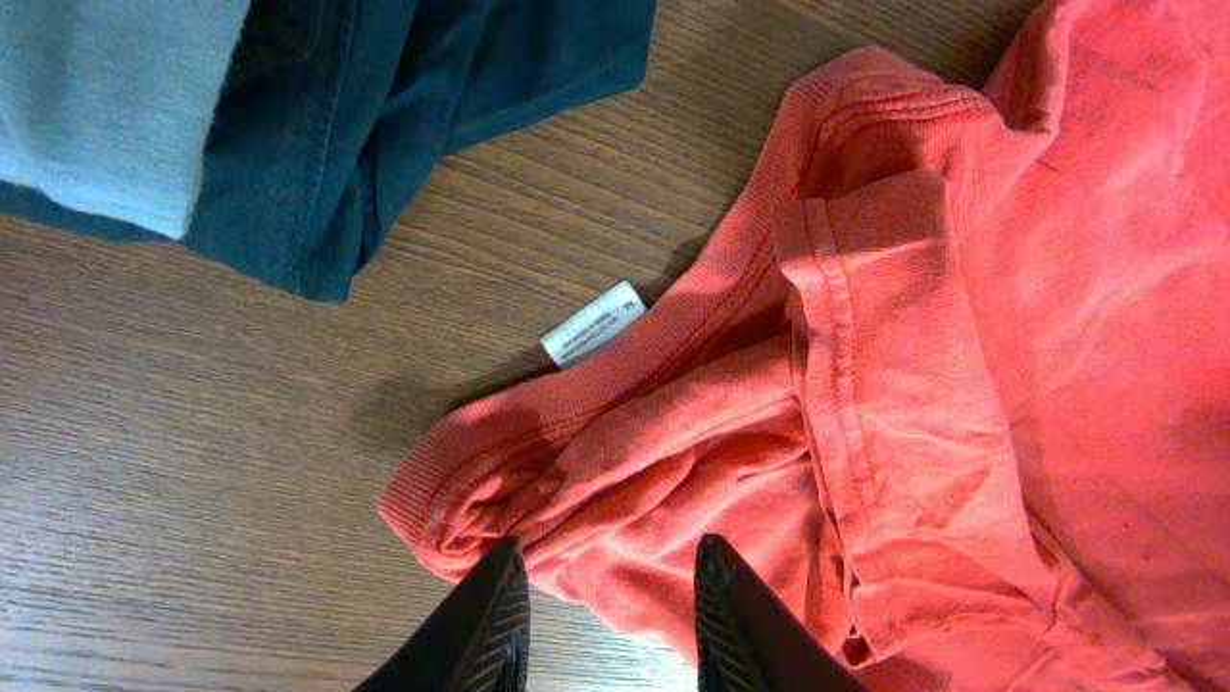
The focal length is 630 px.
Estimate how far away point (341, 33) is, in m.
0.128
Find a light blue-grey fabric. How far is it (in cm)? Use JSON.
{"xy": [112, 64], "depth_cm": 9.8}
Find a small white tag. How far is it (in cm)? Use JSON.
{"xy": [604, 318], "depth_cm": 19.7}
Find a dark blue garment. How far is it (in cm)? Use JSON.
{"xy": [373, 83], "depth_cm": 13.8}
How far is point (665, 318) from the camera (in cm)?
19.8
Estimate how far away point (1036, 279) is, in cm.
21.7
